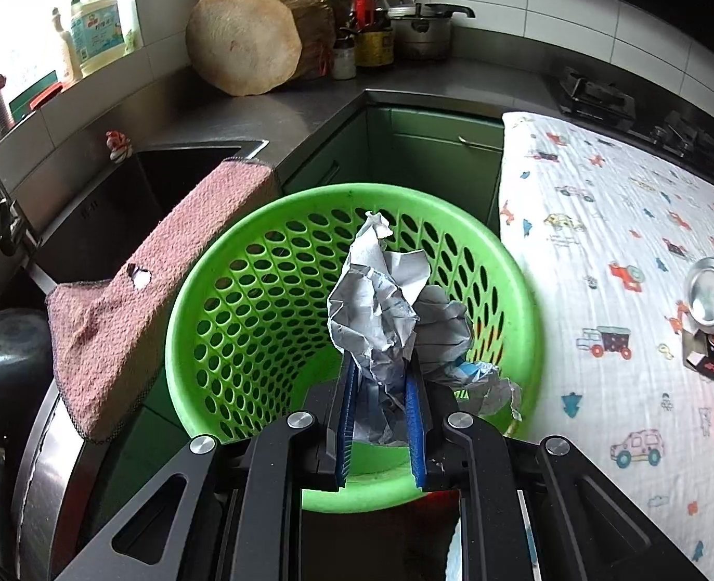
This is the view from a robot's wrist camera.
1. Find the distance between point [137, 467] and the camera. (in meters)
Roughly 0.239 m.
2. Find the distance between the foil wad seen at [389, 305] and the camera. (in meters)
Roughly 0.102 m.
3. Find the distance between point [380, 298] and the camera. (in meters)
Roughly 0.103 m.
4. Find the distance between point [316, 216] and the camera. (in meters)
Roughly 0.316 m.
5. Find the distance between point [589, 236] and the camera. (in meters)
Roughly 0.257 m.
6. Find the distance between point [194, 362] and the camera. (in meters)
Roughly 0.216 m.
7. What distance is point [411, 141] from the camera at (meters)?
Roughly 0.669 m.
